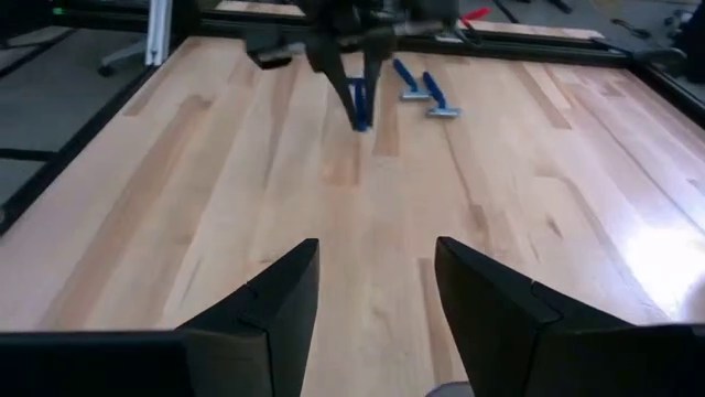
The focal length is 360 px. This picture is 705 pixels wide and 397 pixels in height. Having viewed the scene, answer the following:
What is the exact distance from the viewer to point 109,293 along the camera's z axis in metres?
0.241

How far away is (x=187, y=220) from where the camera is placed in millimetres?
293

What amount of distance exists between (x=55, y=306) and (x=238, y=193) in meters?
0.148

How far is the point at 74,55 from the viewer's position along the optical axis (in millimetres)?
2260

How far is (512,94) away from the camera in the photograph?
495 mm

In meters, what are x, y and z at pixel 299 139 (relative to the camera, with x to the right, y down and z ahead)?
(-0.055, -0.061, 0.384)

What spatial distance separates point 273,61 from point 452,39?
1.168ft

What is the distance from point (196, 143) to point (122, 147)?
0.231 ft

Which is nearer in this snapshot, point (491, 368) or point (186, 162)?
point (491, 368)

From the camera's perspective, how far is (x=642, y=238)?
1.026 feet

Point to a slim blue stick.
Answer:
(358, 102)

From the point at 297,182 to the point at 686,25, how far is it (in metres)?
3.779

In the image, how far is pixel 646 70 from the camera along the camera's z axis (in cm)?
56.4

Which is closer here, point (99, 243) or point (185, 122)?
point (99, 243)

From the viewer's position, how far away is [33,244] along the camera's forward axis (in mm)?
265

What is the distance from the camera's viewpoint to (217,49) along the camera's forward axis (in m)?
0.537

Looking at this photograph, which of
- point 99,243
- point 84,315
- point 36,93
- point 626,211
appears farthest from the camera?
point 36,93

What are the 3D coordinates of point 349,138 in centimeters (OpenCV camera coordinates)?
(-0.1, -6.3, 39.2)
